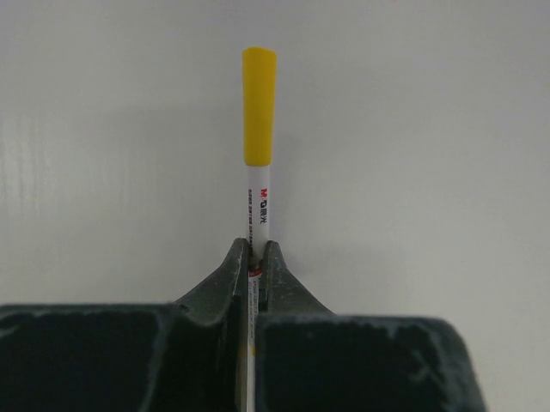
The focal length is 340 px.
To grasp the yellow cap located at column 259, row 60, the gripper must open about 0.4 inches.
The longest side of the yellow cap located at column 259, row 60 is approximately 1.7 inches.
